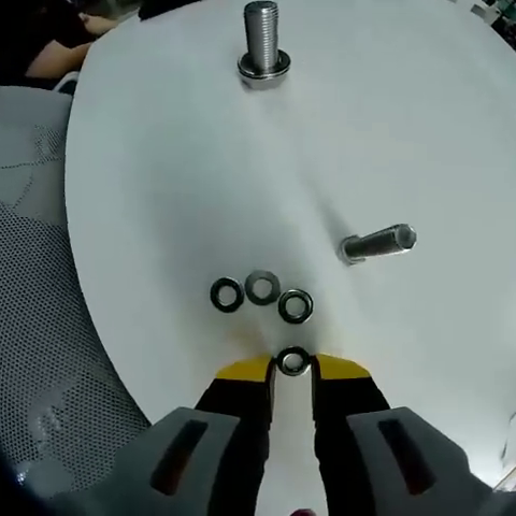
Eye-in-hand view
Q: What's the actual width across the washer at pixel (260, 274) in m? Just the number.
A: 0.020
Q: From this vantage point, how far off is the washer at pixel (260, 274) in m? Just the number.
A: 0.131
